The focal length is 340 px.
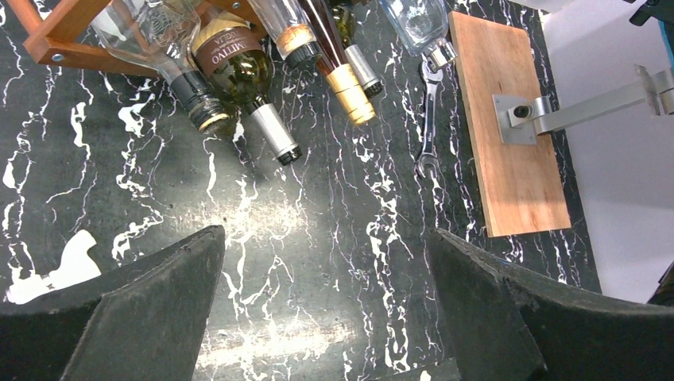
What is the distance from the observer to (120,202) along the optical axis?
38.4 cm

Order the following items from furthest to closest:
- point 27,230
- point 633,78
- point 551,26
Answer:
point 551,26, point 633,78, point 27,230

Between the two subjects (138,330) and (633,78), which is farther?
(633,78)

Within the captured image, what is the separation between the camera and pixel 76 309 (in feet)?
0.21

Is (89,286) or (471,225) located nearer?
(89,286)

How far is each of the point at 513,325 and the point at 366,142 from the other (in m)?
0.47

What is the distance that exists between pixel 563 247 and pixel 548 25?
0.53 meters

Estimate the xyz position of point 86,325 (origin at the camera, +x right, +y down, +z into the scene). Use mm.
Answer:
(-47, 26, 66)

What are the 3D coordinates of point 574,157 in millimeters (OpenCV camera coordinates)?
(545, -81, 760)

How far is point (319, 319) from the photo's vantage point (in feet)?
1.48

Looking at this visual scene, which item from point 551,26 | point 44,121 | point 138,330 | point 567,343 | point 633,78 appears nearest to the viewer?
point 567,343

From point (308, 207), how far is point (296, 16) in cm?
26.7

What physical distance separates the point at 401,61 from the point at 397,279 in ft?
1.22

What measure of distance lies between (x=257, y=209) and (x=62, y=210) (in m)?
0.21

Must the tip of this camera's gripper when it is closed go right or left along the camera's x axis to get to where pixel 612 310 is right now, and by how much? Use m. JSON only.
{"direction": "right", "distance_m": 0.052}

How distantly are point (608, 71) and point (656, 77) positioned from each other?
299 millimetres

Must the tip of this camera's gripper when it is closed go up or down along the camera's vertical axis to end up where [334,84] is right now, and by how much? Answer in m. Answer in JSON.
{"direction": "up", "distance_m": 0.133}

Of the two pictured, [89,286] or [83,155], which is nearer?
[89,286]

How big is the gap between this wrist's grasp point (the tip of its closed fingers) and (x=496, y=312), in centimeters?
7.6

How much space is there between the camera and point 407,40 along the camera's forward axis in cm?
42.2

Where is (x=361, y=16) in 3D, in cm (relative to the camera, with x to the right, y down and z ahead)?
(5.2, -30.3, 58.3)

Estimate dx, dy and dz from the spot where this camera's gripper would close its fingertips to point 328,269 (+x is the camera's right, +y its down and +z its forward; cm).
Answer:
(-0.1, 8.6, 32.1)

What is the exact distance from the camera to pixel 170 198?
406 mm

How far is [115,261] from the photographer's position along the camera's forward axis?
371mm

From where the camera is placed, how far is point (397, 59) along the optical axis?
0.60 meters

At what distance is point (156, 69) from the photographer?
11.33 inches

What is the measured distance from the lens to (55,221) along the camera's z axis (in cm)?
35.6
